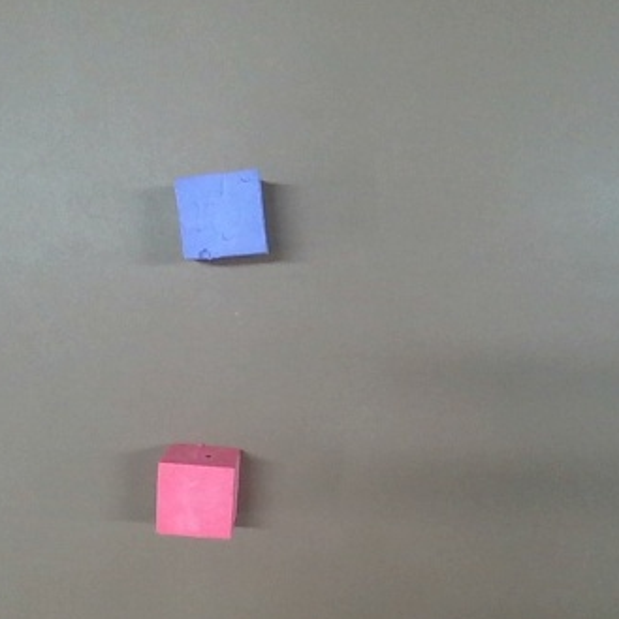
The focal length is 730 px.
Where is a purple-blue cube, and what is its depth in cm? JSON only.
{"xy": [219, 206], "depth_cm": 53.0}
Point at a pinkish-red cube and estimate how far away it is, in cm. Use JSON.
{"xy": [198, 476], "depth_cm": 56.8}
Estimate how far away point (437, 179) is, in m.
0.581
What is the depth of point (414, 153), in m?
0.577
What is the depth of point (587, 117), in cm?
57.1
